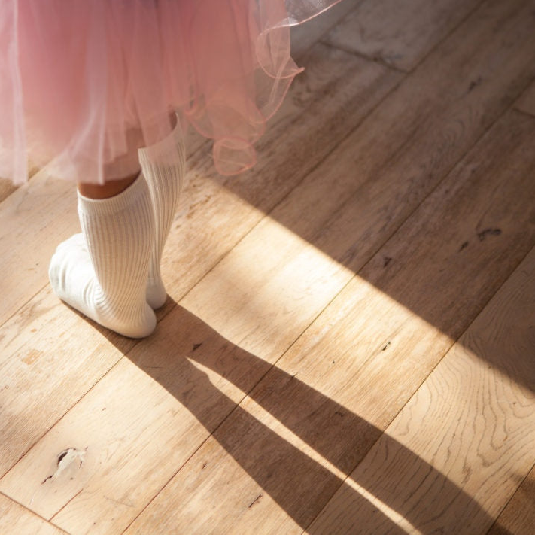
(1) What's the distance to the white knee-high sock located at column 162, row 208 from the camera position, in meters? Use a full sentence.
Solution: The range from the camera to the white knee-high sock located at column 162, row 208 is 1.60 m.
